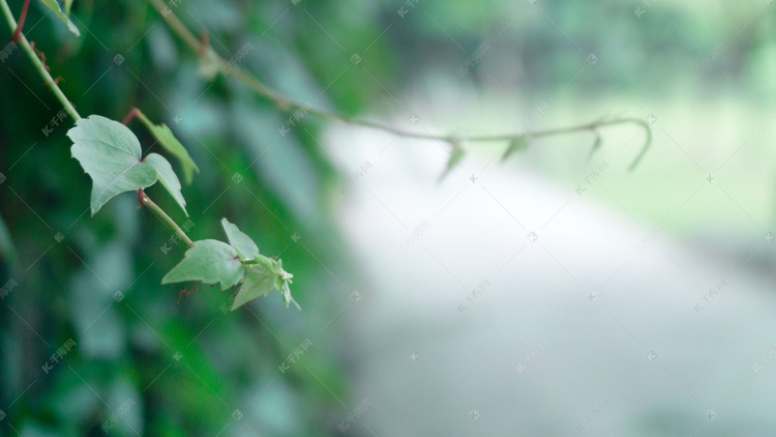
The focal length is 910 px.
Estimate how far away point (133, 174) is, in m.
0.367
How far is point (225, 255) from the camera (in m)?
0.367
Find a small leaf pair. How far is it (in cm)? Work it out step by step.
Pixel: (233, 267)
Edge pixels: (184, 257), (291, 281)
Size in the image = sqrt((291 - 184)^2 + (281 - 257)^2) = 110 px
True size: about 4.4 cm
Depth = focal length * true size / size in the image = 910 * 4.4 / 110 = 36.4 cm
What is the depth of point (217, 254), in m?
0.365
